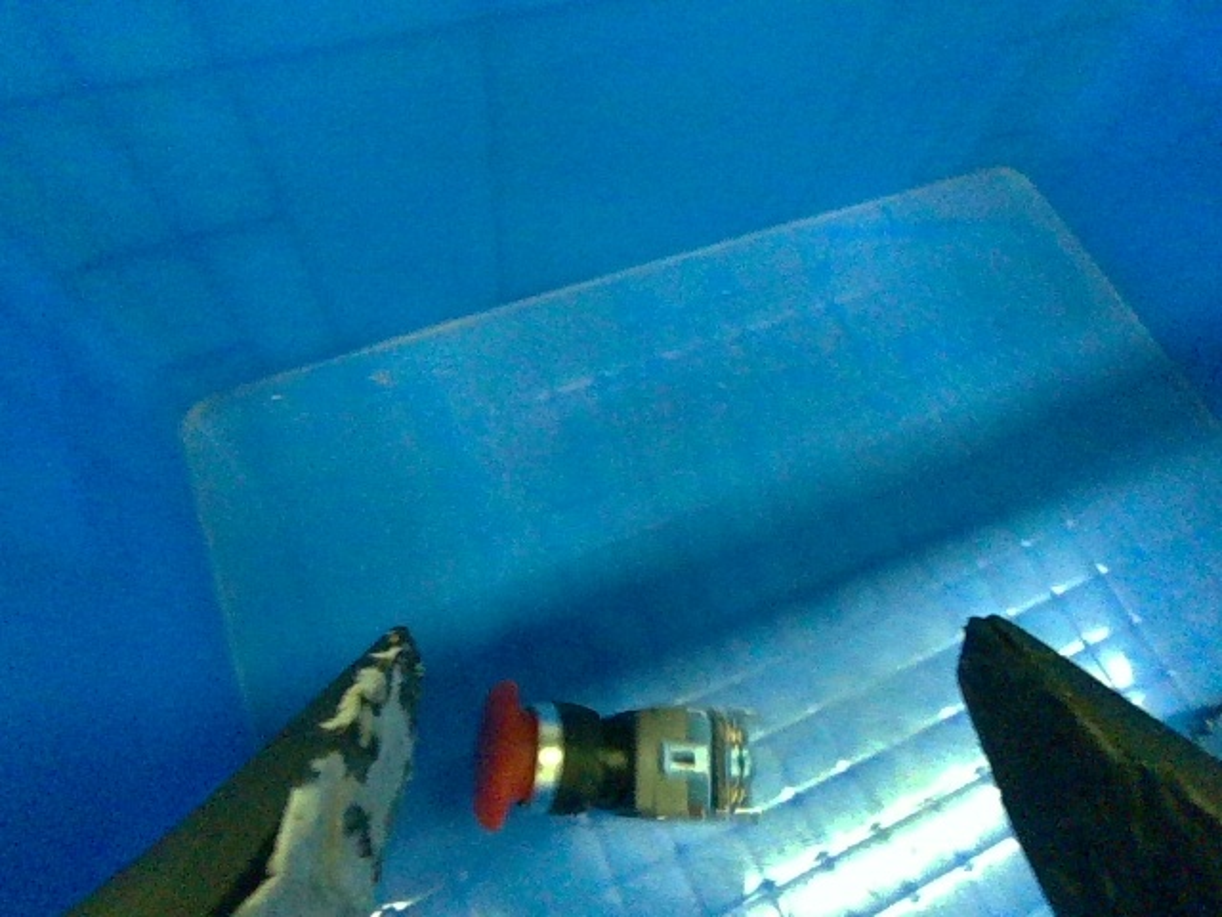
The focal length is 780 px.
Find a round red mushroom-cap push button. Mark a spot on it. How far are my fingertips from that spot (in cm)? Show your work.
Where the fingertips would meet: pixel (697, 658), depth ≈ 10.0 cm
Round red mushroom-cap push button: pixel (506, 749), depth ≈ 20.4 cm
Forward = object depth − fingertip depth = 20.4 − 10.0 = 10.4 cm
Right of the fingertips ≈ -4.1 cm
Down from the fingertips ≈ 4.8 cm
Straight-line distance = √(forward² + right² + down²) = √(10.4² + (-4.1)² + 4.8²) = 12.2 cm
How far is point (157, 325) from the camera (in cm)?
24.2
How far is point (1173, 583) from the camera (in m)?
0.300
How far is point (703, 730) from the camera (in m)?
0.234
